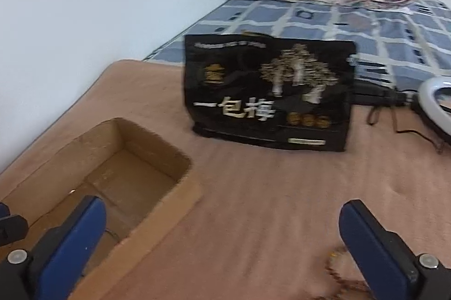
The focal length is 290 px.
Give the depth of the box at [146, 183] relative to the camera. Answer in a sentence.
The estimated depth of the box at [146, 183] from the camera is 360 mm.
Tell me the actual length of the black bag at [257, 89]. Answer in a sentence.
The estimate for the length of the black bag at [257, 89] is 228 mm.
